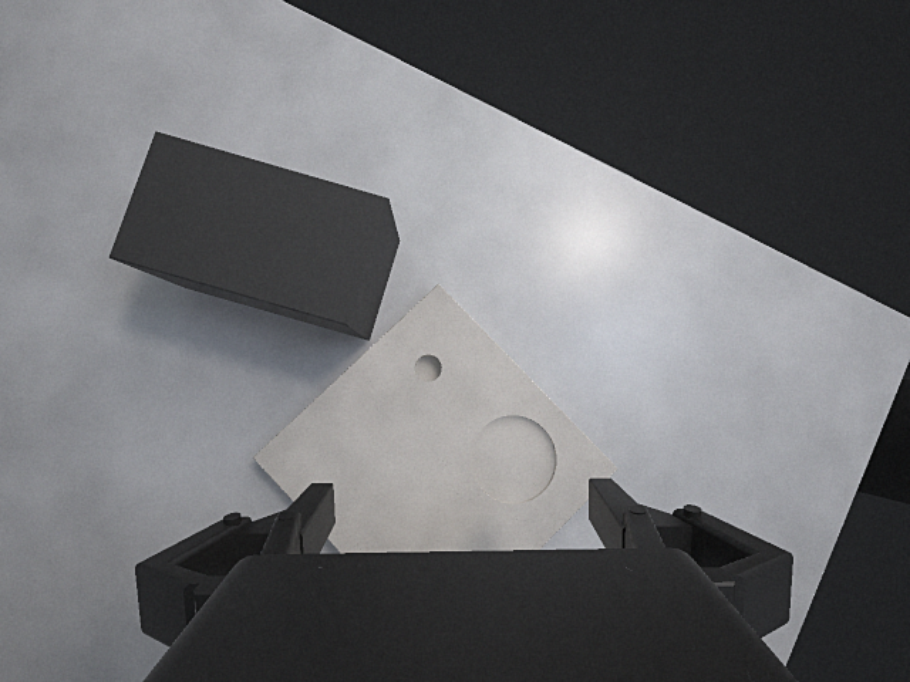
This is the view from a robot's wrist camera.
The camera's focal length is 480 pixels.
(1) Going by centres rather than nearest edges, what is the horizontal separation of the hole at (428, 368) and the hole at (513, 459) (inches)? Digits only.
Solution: 2.4
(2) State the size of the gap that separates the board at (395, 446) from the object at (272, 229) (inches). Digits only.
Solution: 0.2
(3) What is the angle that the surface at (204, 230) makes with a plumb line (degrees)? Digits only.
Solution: 90
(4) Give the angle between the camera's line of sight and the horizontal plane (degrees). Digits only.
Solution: 84
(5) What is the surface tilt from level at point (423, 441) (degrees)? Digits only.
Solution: 0
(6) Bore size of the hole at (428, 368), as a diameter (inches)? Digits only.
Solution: 0.5
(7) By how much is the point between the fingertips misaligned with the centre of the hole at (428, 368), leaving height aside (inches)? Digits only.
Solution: 2.0
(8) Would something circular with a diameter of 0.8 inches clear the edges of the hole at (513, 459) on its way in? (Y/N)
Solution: Y
